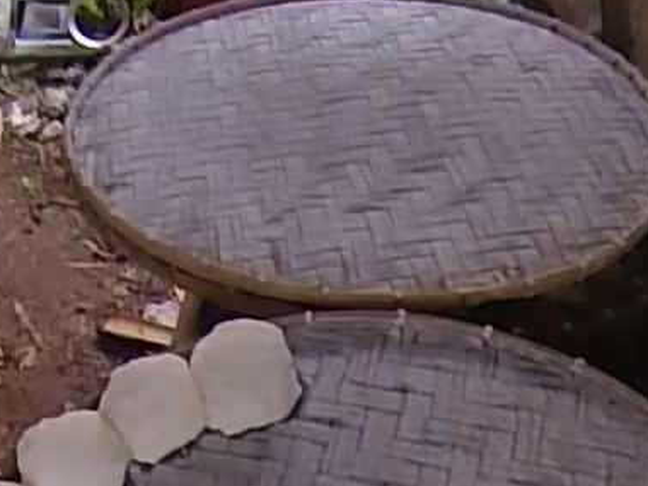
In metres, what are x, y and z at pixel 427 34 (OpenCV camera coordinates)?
(0.138, -0.278, 1.281)

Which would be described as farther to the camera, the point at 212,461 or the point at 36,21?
the point at 36,21

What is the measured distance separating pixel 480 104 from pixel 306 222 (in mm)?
307

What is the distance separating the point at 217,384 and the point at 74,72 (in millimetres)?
1395

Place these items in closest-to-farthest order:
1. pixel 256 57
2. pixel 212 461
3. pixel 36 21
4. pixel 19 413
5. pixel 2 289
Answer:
1. pixel 212 461
2. pixel 256 57
3. pixel 19 413
4. pixel 2 289
5. pixel 36 21

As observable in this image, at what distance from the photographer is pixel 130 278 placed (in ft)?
5.622

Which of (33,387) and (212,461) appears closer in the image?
(212,461)

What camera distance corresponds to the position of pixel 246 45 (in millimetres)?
1213

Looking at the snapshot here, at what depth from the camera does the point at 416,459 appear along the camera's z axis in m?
0.780

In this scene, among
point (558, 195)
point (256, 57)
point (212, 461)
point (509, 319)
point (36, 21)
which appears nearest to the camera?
point (212, 461)

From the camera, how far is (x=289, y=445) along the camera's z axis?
2.581ft

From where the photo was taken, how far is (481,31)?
1.289 meters

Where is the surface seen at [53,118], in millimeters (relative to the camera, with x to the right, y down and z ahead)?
(-554, -255, 1949)

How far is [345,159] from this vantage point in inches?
40.83

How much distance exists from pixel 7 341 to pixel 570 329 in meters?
1.064

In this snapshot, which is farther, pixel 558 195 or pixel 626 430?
pixel 558 195

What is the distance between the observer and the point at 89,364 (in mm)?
1602

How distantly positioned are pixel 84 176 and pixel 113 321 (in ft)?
2.326

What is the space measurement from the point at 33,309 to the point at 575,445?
1157mm

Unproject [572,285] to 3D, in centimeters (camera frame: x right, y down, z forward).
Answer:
(23.8, 4.1, 93.1)

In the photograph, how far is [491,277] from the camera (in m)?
0.913

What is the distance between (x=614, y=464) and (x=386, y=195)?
0.365 m

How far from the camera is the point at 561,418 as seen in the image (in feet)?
2.629
